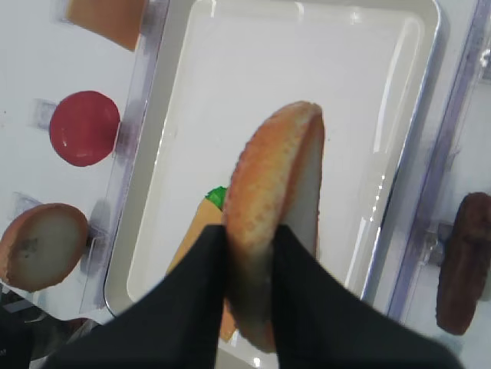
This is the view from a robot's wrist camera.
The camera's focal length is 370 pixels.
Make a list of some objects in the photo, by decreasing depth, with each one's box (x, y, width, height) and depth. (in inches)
1. white plastic tray: [0, 0, 167, 320]; 19.2 in
2. red toy tomato: [50, 91, 70, 76]; 15.1 in
3. brown toy egg: [0, 204, 88, 88]; 15.1 in
4. white plastic tray: [106, 0, 334, 312]; 12.7 in
5. white plastic tray: [401, 83, 90, 286]; 11.4 in
6. brown toy sausage: [437, 193, 54, 142]; 8.1 in

